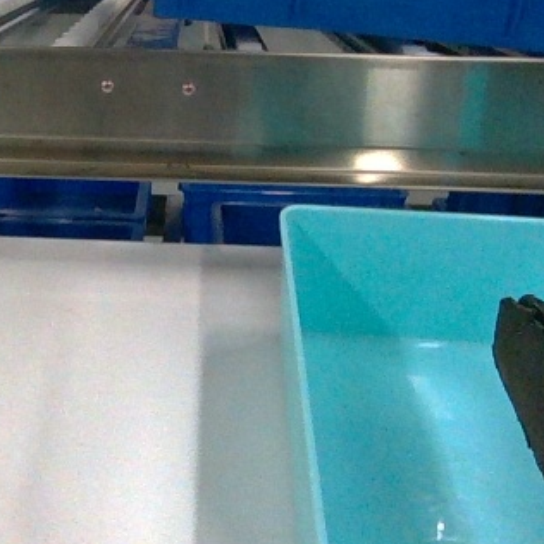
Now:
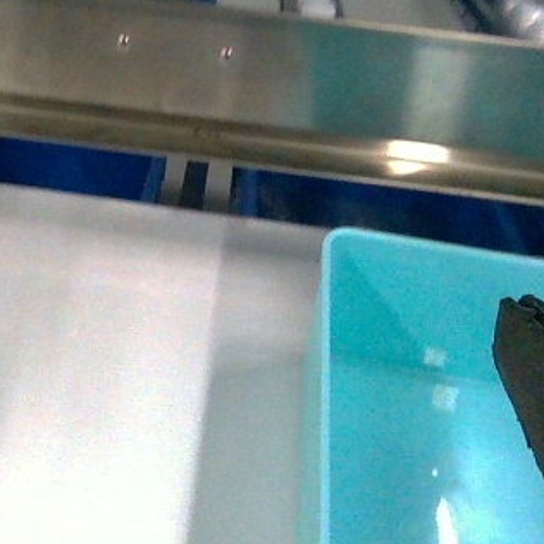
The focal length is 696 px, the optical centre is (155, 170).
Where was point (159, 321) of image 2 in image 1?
[153, 322]
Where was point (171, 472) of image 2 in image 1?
[177, 430]
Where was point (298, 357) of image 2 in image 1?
[276, 337]
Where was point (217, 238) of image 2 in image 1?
[197, 259]
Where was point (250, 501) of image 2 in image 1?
[248, 445]
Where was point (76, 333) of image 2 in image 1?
[82, 337]
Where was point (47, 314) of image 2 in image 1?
[54, 325]
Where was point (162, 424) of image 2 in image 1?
[165, 396]
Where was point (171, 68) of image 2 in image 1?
[144, 103]
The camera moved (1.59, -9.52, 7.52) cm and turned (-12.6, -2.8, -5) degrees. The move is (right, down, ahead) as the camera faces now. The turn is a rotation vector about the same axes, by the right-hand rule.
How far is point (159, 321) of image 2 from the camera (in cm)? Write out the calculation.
In image 1: (153, 322)
Lens distortion: small
Without the rotation = (153, 322) rotated by (12.6, 2.8, 5) degrees = (180, 168)
Disparity in y = 168 - 321 = -153 px
Pixels from centre = 168 - 170 = -2 px
Depth = (focal length · move down - pixels from centre · move ahead) / disparity = (696 · (-9.52) - (-2) · 7.52) / (-153) = (-6625.92 - (-15.04)) / (-153) = -6610.88 / (-153) = 43.2 cm
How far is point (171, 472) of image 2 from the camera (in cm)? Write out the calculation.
In image 1: (177, 430)
Lens distortion: small
Without the rotation = (177, 430) rotated by (12.6, 2.8, 5) degrees = (194, 269)
Disparity in y = 269 - 472 = -203 px
Pixels from centre = 269 - 170 = 99 px
Depth = (focal length · move down - pixels from centre · move ahead) / disparity = (696 · (-9.52) - 99 · 7.52) / (-203) = (-6625.92 - 744.48) / (-203) = -7370.4 / (-203) = 36.3 cm
